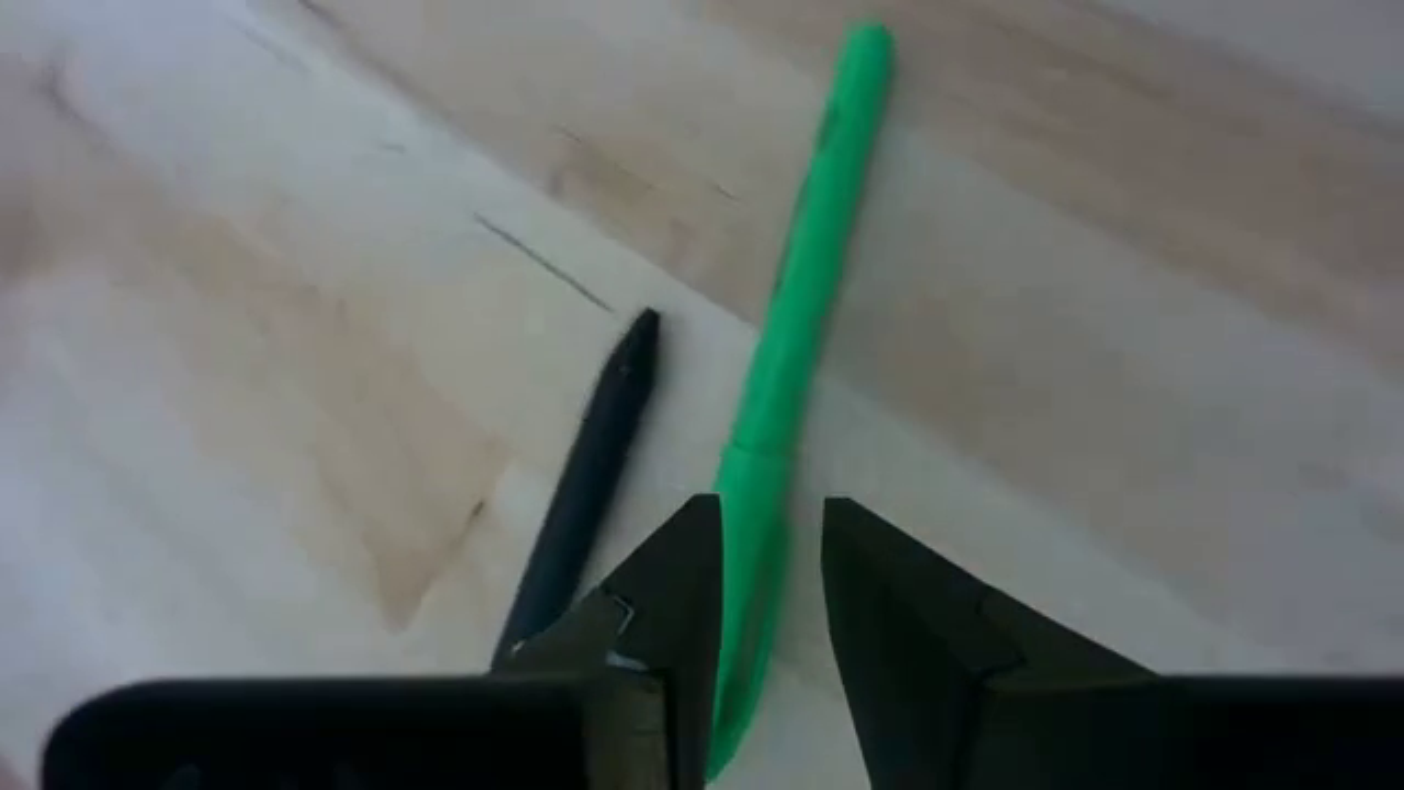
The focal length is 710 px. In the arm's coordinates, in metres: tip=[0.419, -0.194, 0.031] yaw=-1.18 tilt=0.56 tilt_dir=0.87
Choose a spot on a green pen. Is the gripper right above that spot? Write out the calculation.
Green pen: at (757, 457)
Going straight down, the gripper lands at: (781, 526)
Offset right in the image ≈ -0.003 m
Offset up in the image ≈ 0.011 m
Image right, in the arm's axes = (cos(yaw), sin(yaw)) = (cos(-1.18), sin(-1.18)) = (0.381, -0.925)
Image up, in the arm's axes = (-sin(yaw), cos(yaw)) = (0.925, 0.381)
Move = offset right · image right + offset up · image up = -0.003 · (0.381, -0.925) + 0.011 · (0.925, 0.381) = (0.009, 0.007) m
Target = tip + move = (0.419, -0.194) + (0.009, 0.007) = (0.428, -0.187) m
Length of the move = √(0.009² + 0.007²) = 0.011 m
Lined up (within 0.02 m)? 0.011 < 0.02, so yes
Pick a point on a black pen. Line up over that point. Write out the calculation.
Black pen: at (586, 483)
Going straight down, the gripper lands at: (781, 526)
Offset right in the image ≈ -0.033 m
Offset up in the image ≈ 0.007 m
Image right, in the arm's axes = (cos(yaw), sin(yaw)) = (cos(-1.18), sin(-1.18)) = (0.381, -0.925)
Image up, in the arm's axes = (-sin(yaw), cos(yaw)) = (0.925, 0.381)
Move = offset right · image right + offset up · image up = -0.033 · (0.381, -0.925) + 0.007 · (0.925, 0.381) = (-0.006, 0.033) m
Target = tip + move = (0.419, -0.194) + (-0.006, 0.033) = (0.413, -0.161) m
Length of the move = √((-0.006)² + 0.033²) = 0.034 m
Lined up to begin with (within 0.02 m)? 0.034 ≥ 0.02, so no
